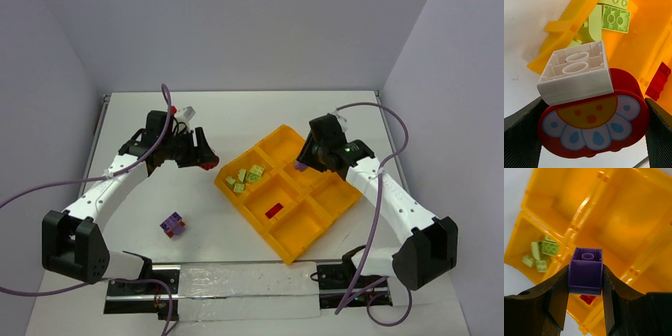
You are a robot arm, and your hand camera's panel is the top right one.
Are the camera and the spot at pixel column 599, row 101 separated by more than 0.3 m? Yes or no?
No.
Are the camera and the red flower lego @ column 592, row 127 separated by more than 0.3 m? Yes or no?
No.
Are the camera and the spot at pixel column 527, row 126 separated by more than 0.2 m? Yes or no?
No.
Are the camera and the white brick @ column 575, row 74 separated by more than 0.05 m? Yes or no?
Yes.
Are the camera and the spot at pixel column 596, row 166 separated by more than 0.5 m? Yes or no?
No.
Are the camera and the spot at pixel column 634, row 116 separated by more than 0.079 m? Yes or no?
Yes.
